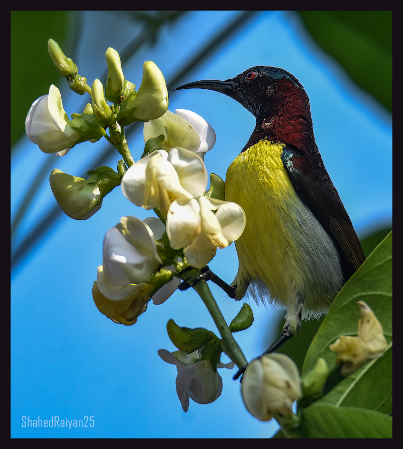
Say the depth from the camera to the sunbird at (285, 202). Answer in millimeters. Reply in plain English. Estimated at 135 mm.
